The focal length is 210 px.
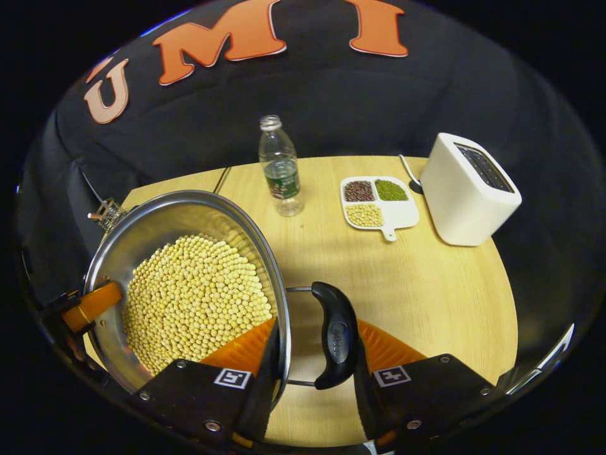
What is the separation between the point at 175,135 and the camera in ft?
1.50

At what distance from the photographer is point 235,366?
7.3 centimetres

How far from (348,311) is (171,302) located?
7.61 inches

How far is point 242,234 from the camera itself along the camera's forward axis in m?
0.18

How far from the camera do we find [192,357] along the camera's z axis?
13.9 cm

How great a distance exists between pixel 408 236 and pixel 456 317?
0.20m

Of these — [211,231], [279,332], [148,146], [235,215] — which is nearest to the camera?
[279,332]

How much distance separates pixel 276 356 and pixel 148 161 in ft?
2.48

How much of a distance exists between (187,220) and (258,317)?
14.5cm

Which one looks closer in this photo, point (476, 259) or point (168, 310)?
point (168, 310)

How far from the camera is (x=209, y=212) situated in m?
0.19

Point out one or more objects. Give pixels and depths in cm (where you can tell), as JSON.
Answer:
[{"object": "white toaster", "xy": [469, 189]}, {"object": "bottle", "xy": [280, 167]}, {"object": "pot", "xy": [188, 279], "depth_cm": 19.6}, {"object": "divided dish", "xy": [377, 202]}]

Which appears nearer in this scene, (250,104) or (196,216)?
(196,216)

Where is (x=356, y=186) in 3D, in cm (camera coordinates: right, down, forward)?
(11.6, -10.0, 41.7)

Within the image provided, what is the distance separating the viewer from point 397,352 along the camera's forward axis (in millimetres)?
80

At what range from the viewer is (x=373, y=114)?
43.2 cm

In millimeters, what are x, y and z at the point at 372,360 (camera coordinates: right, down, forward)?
(35, 77, 78)

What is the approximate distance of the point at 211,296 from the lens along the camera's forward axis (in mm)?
184
